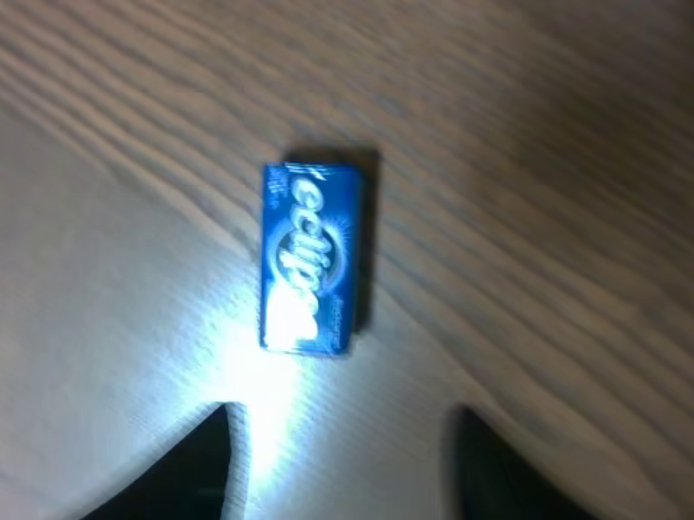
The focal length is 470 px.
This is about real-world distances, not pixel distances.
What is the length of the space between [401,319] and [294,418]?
0.071 metres

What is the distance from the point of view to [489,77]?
186mm

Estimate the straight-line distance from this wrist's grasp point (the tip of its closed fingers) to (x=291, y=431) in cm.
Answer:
14.1

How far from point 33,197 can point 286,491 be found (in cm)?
19.2

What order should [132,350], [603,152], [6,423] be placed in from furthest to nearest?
1. [6,423]
2. [132,350]
3. [603,152]

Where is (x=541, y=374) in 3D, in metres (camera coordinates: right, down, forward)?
(0.083, 0.049, 0.202)

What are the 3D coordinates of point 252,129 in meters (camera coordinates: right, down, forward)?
(-0.041, -0.057, 0.204)

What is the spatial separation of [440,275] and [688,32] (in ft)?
0.420

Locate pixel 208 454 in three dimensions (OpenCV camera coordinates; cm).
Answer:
(-2.1, 3.0, 7.2)

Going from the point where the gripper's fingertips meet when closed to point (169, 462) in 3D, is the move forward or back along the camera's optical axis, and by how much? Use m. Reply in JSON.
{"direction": "back", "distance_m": 0.028}

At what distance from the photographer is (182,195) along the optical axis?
0.214 meters

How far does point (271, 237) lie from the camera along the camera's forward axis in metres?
0.189

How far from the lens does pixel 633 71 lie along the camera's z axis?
0.178 meters

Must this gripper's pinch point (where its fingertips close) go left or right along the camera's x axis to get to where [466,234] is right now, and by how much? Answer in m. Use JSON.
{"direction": "right", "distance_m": 0.052}

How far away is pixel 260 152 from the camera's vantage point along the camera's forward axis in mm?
205

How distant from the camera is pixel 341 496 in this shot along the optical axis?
227 millimetres

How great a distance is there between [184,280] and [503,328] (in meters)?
0.147

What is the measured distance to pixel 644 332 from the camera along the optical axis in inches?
7.58

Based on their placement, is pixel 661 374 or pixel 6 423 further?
pixel 6 423

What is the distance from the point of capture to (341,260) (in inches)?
7.31

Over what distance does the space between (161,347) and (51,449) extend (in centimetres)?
9.6

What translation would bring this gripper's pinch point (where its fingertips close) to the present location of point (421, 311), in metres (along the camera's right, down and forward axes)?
(0.035, -0.012, 0.110)

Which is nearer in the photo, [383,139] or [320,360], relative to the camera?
[383,139]

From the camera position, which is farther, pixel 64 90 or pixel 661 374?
pixel 64 90

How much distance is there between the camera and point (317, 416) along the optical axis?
22.2cm

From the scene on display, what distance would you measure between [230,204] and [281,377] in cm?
8.4

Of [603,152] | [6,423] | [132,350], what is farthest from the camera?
[6,423]
